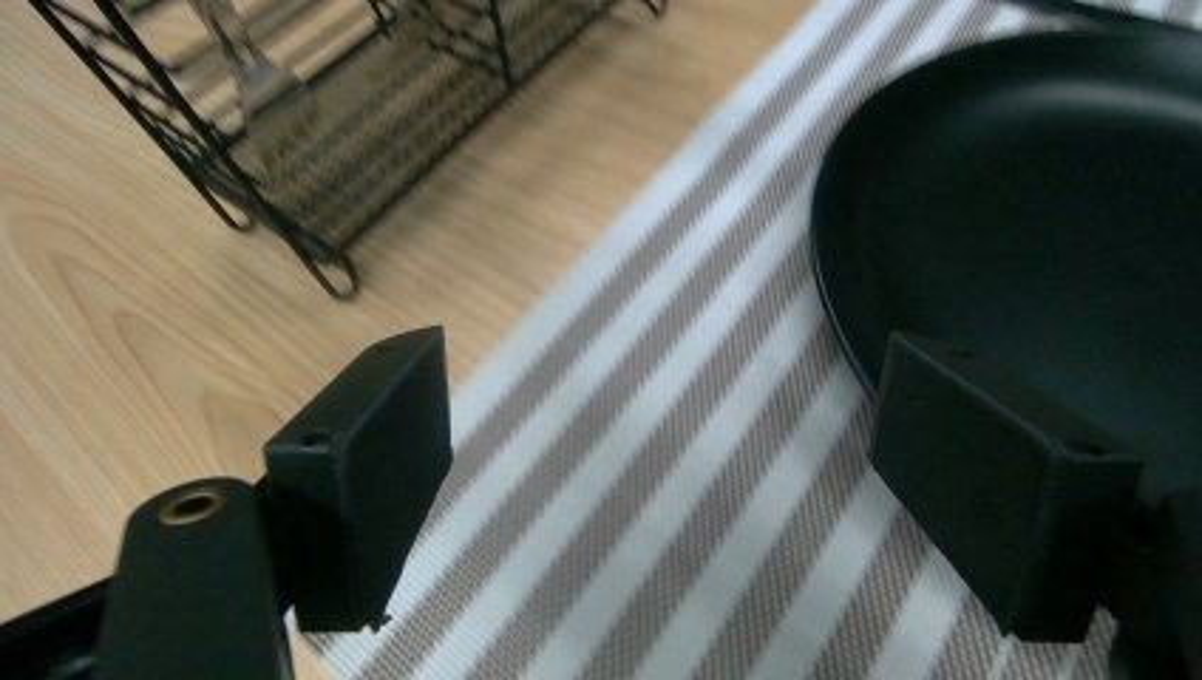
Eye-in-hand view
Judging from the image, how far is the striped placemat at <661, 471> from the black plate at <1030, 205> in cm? 15.7 cm
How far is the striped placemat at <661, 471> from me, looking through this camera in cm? 18.0 cm
